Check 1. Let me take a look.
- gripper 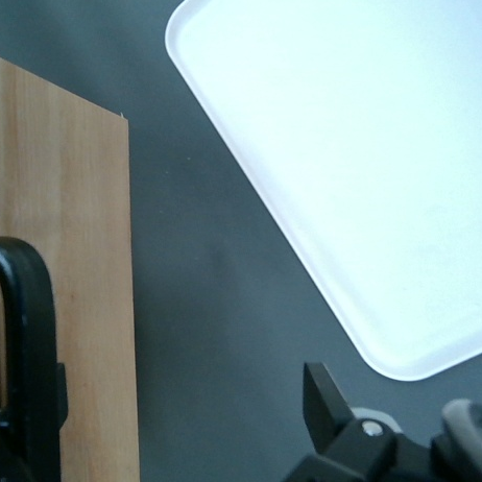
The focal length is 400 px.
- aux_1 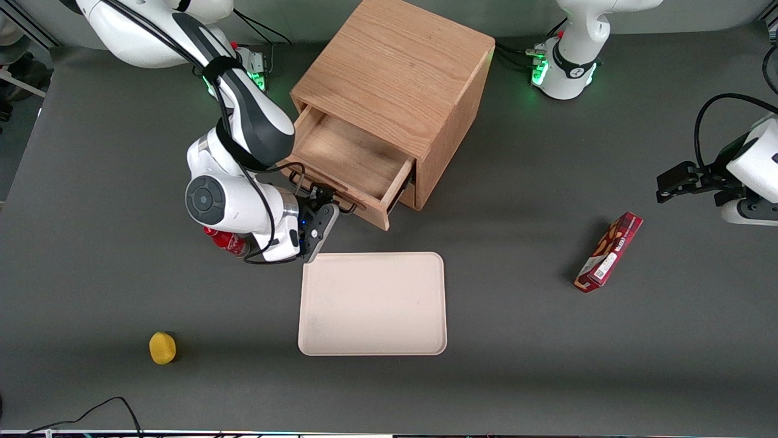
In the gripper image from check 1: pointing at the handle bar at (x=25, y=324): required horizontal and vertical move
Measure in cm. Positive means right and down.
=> (-3.9, -3.4)
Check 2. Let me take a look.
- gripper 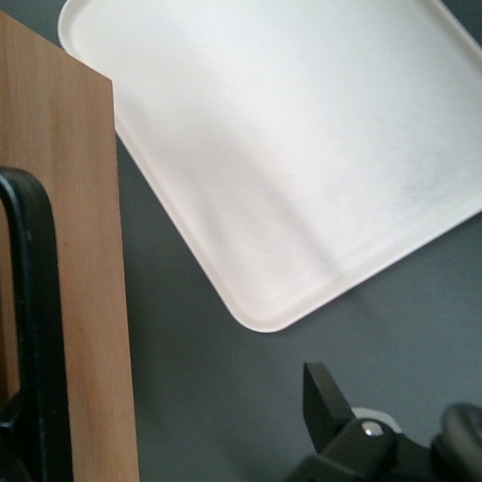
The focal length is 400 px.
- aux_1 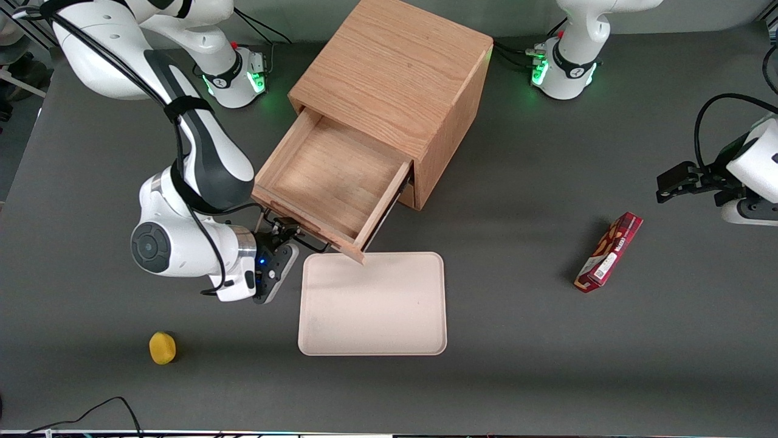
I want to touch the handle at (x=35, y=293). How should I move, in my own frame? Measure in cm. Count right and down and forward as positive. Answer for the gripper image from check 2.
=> (-3.8, -4.1, -3.7)
